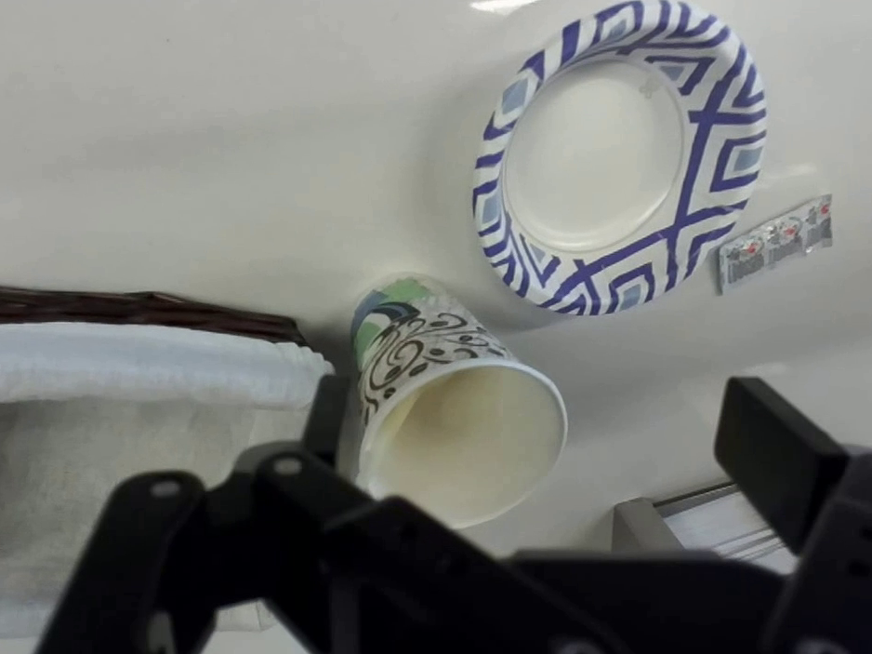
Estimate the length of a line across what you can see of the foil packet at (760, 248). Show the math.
True span: about 7.4 cm
Edge pixels: (717, 268), (830, 218)
Span in pixels = sqrt((830 - 717)^2 + (268 - 218)^2) = 124 px
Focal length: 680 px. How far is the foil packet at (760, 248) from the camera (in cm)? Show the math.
Depth = focal length * true span / span in pixels = 680 * 7.4 / 124 = 40.6 cm
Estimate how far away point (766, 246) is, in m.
0.401
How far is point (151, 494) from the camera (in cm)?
10.8
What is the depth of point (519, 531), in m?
0.485
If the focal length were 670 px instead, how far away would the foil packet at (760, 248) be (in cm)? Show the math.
Depth = focal length * true span / span in pixels = 670 * 7.4 / 124 = 40.0 cm
